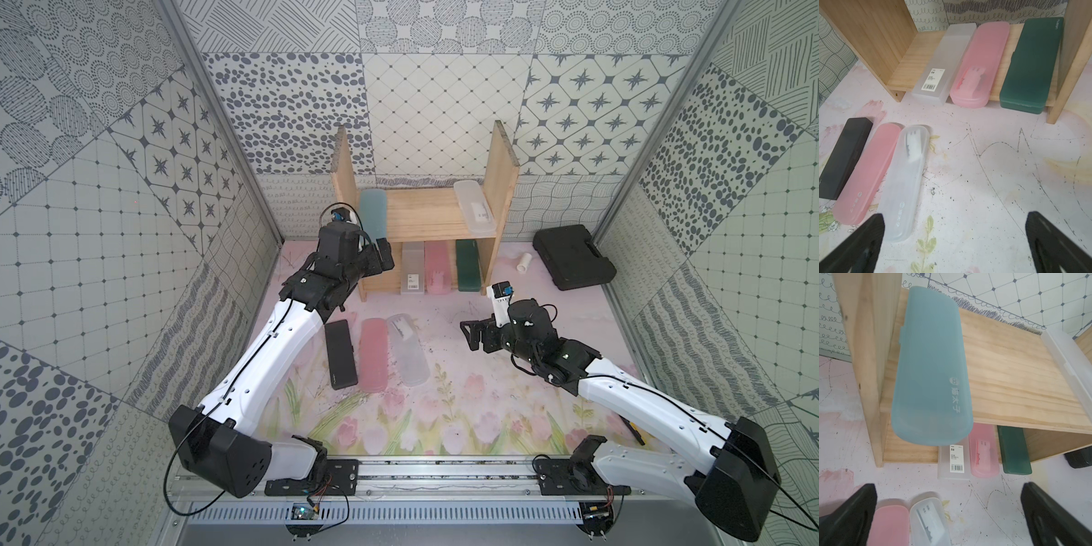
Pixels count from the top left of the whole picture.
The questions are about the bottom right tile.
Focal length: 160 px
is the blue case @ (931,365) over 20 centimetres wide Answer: no
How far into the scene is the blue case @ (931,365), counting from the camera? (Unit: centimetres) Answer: Its depth is about 15.8 centimetres.
